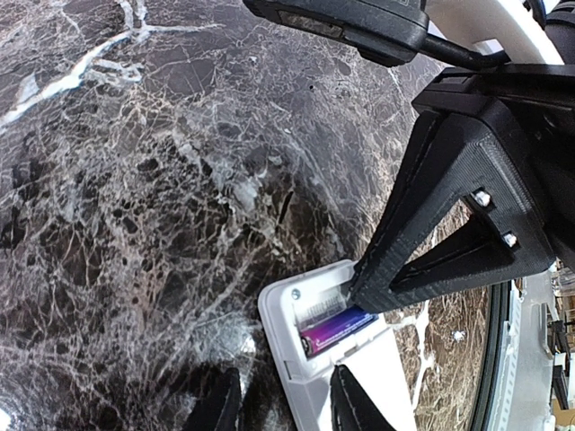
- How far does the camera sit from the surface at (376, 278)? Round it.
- Approximately 11 centimeters
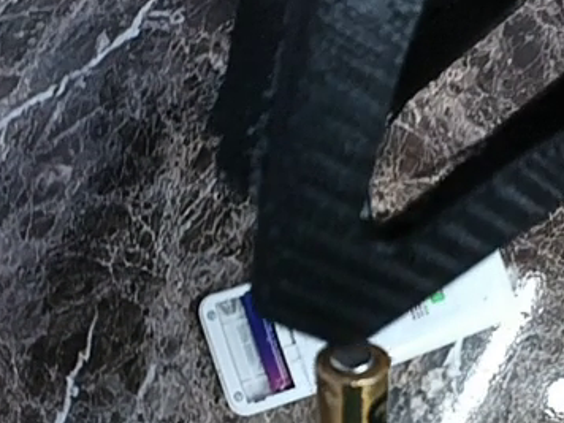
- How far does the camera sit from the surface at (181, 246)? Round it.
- Approximately 25 centimeters
